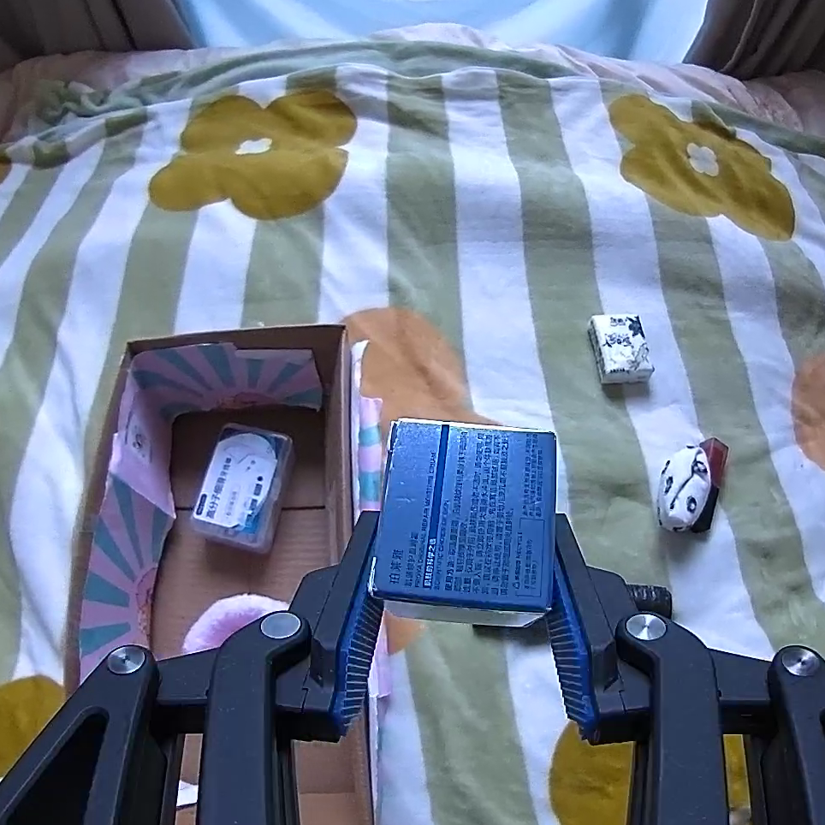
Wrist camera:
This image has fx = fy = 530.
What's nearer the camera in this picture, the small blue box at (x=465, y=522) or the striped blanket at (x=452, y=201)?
the small blue box
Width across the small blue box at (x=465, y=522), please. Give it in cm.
3.3 centimetres
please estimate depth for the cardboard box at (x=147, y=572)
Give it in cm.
30.8 centimetres
